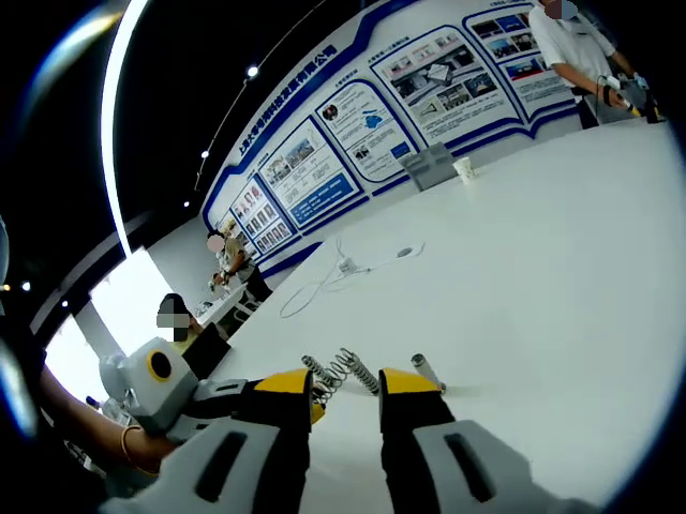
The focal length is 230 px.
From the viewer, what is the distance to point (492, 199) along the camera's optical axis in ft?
1.512

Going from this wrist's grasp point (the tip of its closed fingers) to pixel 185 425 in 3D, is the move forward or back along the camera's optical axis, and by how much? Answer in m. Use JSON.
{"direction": "back", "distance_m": 0.021}

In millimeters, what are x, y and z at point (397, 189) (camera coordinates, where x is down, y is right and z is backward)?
(-781, 515, -2191)

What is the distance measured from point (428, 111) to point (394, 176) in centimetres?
75.4

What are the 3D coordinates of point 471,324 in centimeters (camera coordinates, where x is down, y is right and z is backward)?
(7.0, 14.4, -22.8)

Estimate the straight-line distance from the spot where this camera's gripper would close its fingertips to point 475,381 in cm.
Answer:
13.1

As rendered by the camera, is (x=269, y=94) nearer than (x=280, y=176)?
Yes

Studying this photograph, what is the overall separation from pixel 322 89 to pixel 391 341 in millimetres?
2485

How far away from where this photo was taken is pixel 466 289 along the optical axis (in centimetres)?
28.3

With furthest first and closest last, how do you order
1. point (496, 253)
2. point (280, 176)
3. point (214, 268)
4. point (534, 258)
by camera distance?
point (214, 268) → point (280, 176) → point (496, 253) → point (534, 258)

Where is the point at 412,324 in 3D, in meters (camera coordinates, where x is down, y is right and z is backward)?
(0.083, 0.090, -0.295)

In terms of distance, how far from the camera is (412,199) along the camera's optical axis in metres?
0.977

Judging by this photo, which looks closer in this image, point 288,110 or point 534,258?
point 534,258

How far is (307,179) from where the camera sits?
259.4 centimetres

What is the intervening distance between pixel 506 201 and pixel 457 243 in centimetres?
18.0

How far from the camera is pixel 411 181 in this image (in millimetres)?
2069

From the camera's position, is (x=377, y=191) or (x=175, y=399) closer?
(x=175, y=399)

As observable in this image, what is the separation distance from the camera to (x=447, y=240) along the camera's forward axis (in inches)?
17.37

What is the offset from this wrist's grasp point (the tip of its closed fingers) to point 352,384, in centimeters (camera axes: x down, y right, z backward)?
(9.2, 0.2, -13.4)

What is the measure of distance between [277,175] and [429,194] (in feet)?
8.009

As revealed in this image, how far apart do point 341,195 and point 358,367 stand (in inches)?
98.19

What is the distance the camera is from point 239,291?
2.196m

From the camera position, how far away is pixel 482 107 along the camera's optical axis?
131.5cm

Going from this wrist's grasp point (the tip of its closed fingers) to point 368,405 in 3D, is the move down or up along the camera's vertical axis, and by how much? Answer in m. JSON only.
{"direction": "down", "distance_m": 0.096}

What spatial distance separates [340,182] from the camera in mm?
2434

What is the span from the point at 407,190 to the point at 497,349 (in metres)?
2.192

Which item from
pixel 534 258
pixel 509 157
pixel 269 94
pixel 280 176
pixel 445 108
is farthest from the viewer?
pixel 280 176
